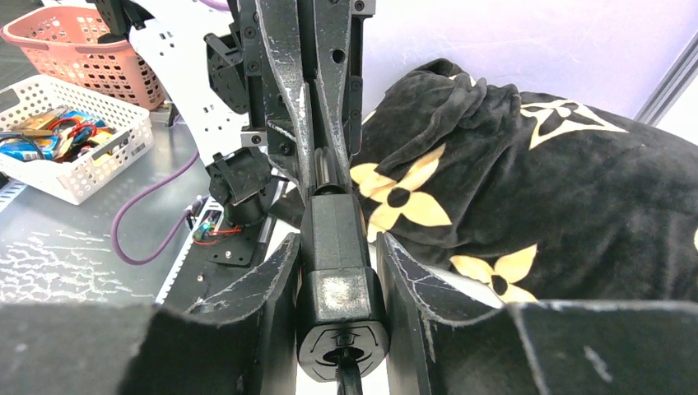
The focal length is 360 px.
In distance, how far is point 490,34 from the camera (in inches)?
25.94

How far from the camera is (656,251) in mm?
393

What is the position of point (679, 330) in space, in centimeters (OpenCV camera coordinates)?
(3.1, 1.2, 3.3)

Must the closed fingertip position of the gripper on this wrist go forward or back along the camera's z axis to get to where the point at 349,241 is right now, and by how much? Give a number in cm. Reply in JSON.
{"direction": "back", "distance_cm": 3.7}

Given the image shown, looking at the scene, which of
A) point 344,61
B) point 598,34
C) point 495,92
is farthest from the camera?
point 598,34

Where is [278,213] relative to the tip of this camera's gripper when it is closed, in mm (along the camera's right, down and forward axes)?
(-119, 9, 477)

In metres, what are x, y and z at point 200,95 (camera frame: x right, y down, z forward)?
(-0.195, -0.137, 0.471)

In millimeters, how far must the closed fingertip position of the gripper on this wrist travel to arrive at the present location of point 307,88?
80

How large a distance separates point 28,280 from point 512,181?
0.699 metres

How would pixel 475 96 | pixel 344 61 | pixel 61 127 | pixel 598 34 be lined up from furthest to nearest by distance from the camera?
pixel 61 127 → pixel 598 34 → pixel 475 96 → pixel 344 61

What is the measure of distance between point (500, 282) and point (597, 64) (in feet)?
1.600

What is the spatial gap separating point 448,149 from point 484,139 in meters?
0.048

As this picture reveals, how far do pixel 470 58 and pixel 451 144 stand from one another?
30.6 centimetres

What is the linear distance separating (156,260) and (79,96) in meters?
0.450

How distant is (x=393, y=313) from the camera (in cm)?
10.4

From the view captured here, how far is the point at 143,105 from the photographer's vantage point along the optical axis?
805 millimetres

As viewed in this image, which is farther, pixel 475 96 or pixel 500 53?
pixel 500 53

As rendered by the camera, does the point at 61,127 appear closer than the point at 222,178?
No

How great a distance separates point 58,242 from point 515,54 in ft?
2.848

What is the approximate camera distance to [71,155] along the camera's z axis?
2.203 ft

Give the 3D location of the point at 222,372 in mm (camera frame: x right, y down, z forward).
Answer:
(-20, 28, 57)

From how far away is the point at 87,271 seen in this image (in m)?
0.534

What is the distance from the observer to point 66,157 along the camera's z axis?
66.5 cm

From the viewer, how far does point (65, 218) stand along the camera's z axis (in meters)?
0.603

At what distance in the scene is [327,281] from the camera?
0.102 m

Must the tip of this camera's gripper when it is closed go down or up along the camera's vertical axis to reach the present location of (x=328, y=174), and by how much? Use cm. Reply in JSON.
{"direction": "up", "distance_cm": 2.7}

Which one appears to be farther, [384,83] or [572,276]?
[384,83]
